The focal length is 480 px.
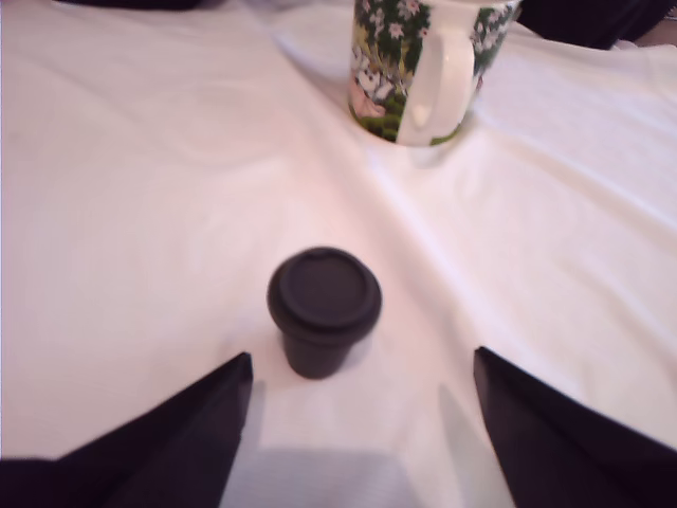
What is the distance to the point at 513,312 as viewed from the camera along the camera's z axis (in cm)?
19.0

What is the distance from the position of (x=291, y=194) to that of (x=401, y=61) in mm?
76

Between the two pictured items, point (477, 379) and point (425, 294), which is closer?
point (477, 379)

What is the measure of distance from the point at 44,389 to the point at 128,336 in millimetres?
28

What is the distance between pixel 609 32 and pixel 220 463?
0.419 metres

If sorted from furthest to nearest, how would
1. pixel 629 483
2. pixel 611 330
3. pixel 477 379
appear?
pixel 611 330 > pixel 477 379 > pixel 629 483

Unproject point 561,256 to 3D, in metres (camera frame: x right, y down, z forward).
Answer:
(0.098, 0.002, 0.215)

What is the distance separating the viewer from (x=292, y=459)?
14.5 cm

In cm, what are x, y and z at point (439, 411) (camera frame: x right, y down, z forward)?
(3.3, 5.3, 16.1)

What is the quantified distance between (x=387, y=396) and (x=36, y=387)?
111 millimetres

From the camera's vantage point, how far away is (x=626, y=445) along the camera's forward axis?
0.265ft

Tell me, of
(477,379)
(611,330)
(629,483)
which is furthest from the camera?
(611,330)

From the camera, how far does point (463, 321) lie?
0.183 meters

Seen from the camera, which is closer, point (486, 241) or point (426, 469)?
point (426, 469)

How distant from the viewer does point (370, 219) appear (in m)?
0.215

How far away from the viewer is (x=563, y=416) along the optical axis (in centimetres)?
9.1

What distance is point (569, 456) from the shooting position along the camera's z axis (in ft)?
0.275

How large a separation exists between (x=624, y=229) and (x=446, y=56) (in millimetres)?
121

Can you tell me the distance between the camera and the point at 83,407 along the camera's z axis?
14.6 centimetres

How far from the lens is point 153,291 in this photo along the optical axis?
0.583 ft

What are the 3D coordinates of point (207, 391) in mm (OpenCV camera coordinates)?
(-30, 31, 107)
